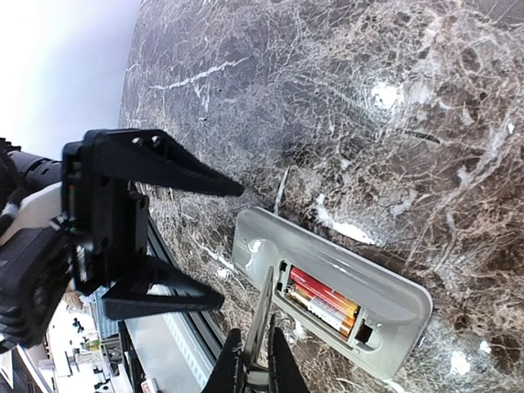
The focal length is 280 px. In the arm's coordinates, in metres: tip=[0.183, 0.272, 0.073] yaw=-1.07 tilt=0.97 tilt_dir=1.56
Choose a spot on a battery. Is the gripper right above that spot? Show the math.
Battery: pixel (341, 322)
Going straight down, the gripper lands at: (331, 305)
Offset right in the image ≈ 0.006 m
Offset up in the image ≈ -0.007 m
Image right, in the arm's axes = (cos(yaw), sin(yaw)) = (cos(-1.07), sin(-1.07)) = (0.480, -0.877)
Image up, in the arm's axes = (-sin(yaw), cos(yaw)) = (0.877, 0.480)
Move = offset right × image right + offset up × image up = 0.006 × (0.480, -0.877) + (-0.007) × (0.877, 0.480) = (-0.003, -0.009) m
New position = tip + move = (0.183, 0.272) + (-0.003, -0.009) = (0.180, 0.263) m
Length of the move = √((-0.003)² + (-0.009)²) = 0.009 m
Lined up (within 0.02 m)? 0.009 < 0.02, so yes
